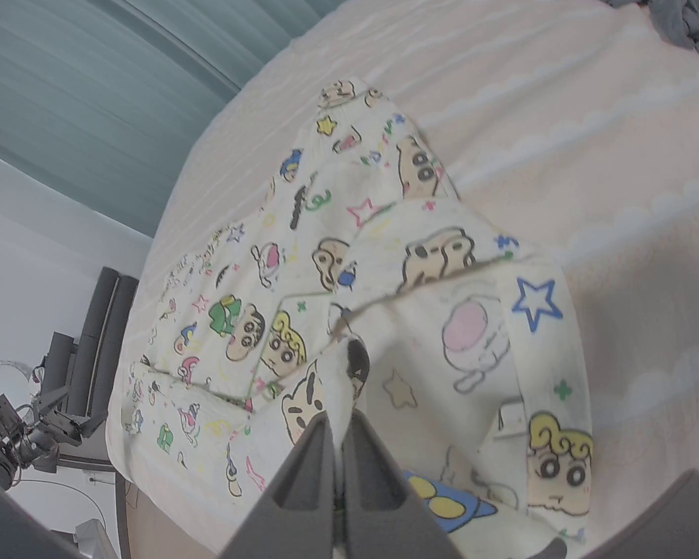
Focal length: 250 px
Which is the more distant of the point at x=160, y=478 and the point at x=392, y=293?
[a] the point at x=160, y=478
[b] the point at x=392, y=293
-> [a] the point at x=160, y=478
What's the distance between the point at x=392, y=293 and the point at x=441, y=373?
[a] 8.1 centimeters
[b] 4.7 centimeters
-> [b] 4.7 centimeters
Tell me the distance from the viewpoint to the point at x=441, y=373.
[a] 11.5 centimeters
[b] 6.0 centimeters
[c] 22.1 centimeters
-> [a] 11.5 centimeters
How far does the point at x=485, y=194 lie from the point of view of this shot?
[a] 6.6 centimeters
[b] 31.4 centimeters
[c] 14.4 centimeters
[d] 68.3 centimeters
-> [c] 14.4 centimeters
